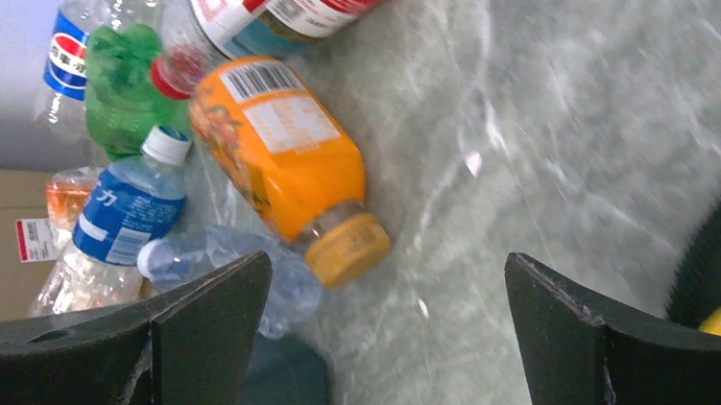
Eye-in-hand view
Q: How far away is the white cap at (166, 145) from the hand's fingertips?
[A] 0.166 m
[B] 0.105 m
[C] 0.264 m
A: C
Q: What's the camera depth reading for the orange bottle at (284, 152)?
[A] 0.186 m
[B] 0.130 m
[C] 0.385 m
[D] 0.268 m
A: A
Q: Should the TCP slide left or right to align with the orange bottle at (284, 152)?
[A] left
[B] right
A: A
